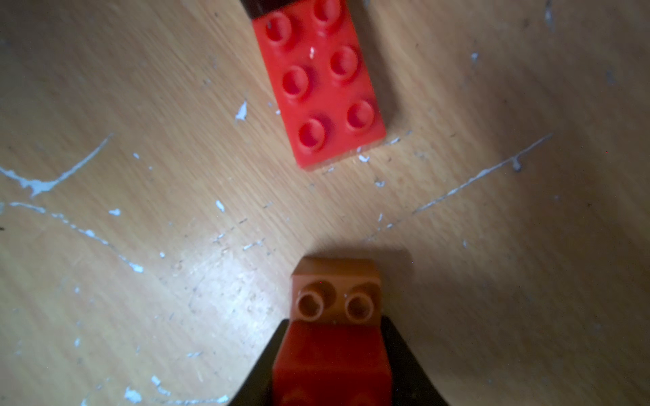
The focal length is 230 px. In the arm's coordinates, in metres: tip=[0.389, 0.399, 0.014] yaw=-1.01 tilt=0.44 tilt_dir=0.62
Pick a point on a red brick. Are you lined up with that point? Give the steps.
Red brick: pixel (332, 358)
Spot straight below the gripper: (329, 331)
Error right in the picture ≈ 0.002 m
Error up in the picture ≈ 0.009 m (as if seen from straight overhead; perspective puts the point's pixel below the landing spot)
Picture right, in the arm's axes = (cos(yaw), sin(yaw)) = (cos(-1.01), sin(-1.01)) = (0.532, -0.847)
Picture up, in the arm's axes = (-sin(yaw), cos(yaw)) = (0.847, 0.532)
Move = error right × picture right + error up × picture up = 0.002 × (0.532, -0.847) + 0.009 × (0.847, 0.532) = (0.009, 0.003) m
Target = tip + move = (0.389, 0.399) + (0.009, 0.003) = (0.398, 0.402) m
Length of the move = √(0.009² + 0.003²) = 0.009 m
Lined up (within 0.02 m)? 0.009 < 0.02, so yes
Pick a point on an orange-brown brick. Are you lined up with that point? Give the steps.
Orange-brown brick: pixel (333, 281)
Spot straight below the gripper: (329, 331)
Error right in the picture ≈ 0.002 m
Error up in the picture ≈ 0.026 m
Picture right, in the arm's axes = (cos(yaw), sin(yaw)) = (cos(-1.01), sin(-1.01)) = (0.532, -0.847)
Picture up, in the arm's axes = (-sin(yaw), cos(yaw)) = (0.847, 0.532)
Move = error right × picture right + error up × picture up = 0.002 × (0.532, -0.847) + 0.026 × (0.847, 0.532) = (0.023, 0.012) m
Target = tip + move = (0.389, 0.399) + (0.023, 0.012) = (0.412, 0.411) m
Length of the move = √(0.023² + 0.012²) = 0.026 m
Lined up (within 0.02 m)? 0.026 ≥ 0.02, so no
